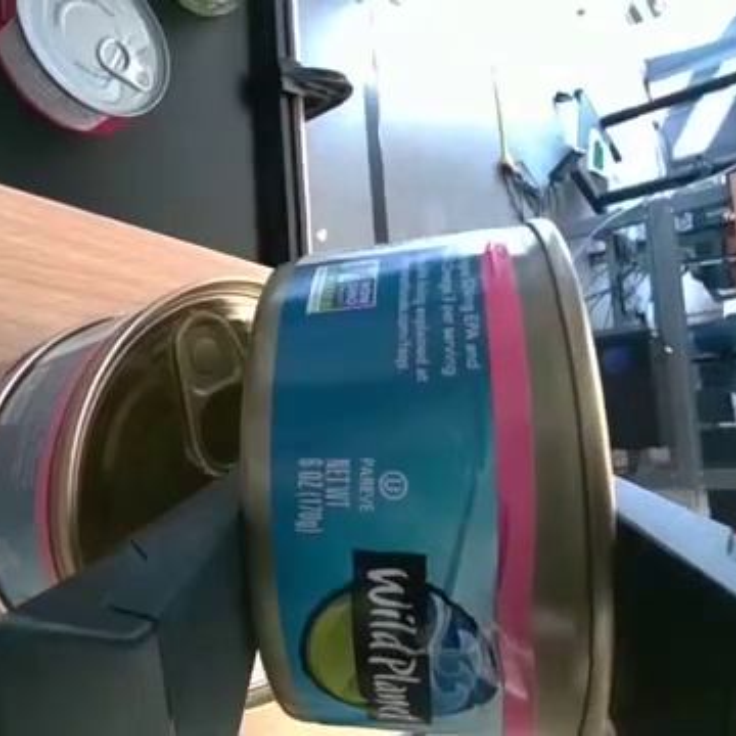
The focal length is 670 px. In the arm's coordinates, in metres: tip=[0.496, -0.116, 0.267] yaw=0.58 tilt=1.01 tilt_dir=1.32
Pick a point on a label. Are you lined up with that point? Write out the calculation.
Label: at (399, 395)
Where the gripper would land if lowered straight down: (56, 501)
Offset right in the image ≈ -0.025 m (measured parallel to the ground, though from here the point appears right of the landing spot)
Offset up in the image ≈ 0.008 m
Image right, in the arm's axes = (cos(yaw), sin(yaw)) = (cos(0.58), sin(0.58)) = (0.836, 0.548)
Image up, in the arm's axes = (-sin(yaw), cos(yaw)) = (-0.548, 0.836)
Move = offset right × image right + offset up × image up = -0.025 × (0.836, 0.548) + 0.008 × (-0.548, 0.836) = (-0.025, -0.007) m
New position = tip + move = (0.496, -0.116) + (-0.025, -0.007) = (0.471, -0.123) m
Distance to move = √((-0.025)² + (-0.007)²) = 0.026 m
Lined up (within 0.02 m)? 0.026 ≥ 0.02, so no
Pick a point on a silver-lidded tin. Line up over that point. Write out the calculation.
Silver-lidded tin: at (428, 467)
Where the gripper would land if lowered straight down: (56, 501)
Offset right in the image ≈ -0.024 m (measured parallel to the ground, though from here the point appears right of the landing spot)
Offset up in the image ≈ -0.001 m
Image right, in the arm's axes = (cos(yaw), sin(yaw)) = (cos(0.58), sin(0.58)) = (0.836, 0.548)
Image up, in the arm's axes = (-sin(yaw), cos(yaw)) = (-0.548, 0.836)
Move = offset right × image right + offset up × image up = -0.024 × (0.836, 0.548) + (-0.001) × (-0.548, 0.836) = (-0.020, -0.014) m
New position = tip + move = (0.496, -0.116) + (-0.020, -0.014) = (0.476, -0.130) m
Distance to move = √((-0.020)² + (-0.014)²) = 0.024 m
Lined up before moving (within 0.02 m)? 0.024 ≥ 0.02, so no
